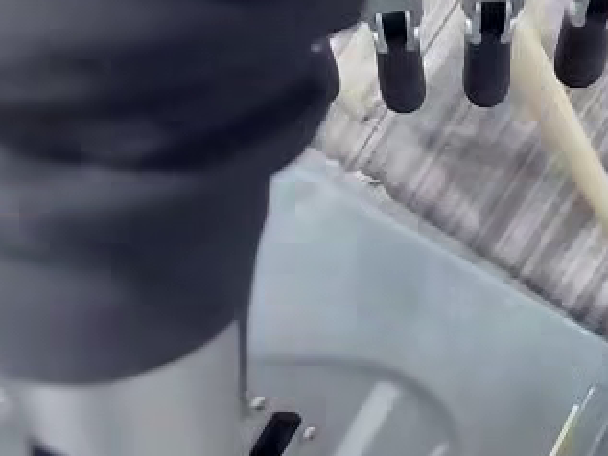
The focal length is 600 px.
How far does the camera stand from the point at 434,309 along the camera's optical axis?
244 millimetres

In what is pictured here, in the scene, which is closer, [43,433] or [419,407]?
[43,433]

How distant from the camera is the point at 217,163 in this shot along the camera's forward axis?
61mm

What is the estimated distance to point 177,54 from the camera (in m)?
0.05

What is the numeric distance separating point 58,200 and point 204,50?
0.02 metres

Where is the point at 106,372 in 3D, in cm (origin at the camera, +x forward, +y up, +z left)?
(7.2, -1.6, 2.1)

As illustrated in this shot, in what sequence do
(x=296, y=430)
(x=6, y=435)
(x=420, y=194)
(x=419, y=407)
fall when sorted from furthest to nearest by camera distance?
(x=420, y=194), (x=419, y=407), (x=296, y=430), (x=6, y=435)

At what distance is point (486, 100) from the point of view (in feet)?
0.59

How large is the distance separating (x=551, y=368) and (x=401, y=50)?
268mm

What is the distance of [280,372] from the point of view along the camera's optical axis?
20.4 centimetres

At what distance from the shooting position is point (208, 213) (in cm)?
6.4

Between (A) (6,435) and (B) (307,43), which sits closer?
(B) (307,43)

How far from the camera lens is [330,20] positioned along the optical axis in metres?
0.06

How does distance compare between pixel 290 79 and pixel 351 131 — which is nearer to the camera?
pixel 290 79

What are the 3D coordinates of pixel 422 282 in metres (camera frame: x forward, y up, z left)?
(0.232, -0.021, -0.046)

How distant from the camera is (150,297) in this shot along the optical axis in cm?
6.7

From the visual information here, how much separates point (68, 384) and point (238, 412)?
24 millimetres

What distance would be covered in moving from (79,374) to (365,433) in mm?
195

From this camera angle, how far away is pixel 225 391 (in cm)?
8.2

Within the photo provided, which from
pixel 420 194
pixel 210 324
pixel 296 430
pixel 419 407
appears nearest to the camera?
pixel 210 324

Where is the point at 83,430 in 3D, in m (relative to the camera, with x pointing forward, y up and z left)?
(0.077, -0.023, 0.025)

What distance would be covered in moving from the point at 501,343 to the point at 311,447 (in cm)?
11.8

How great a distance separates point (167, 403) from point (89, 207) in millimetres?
29
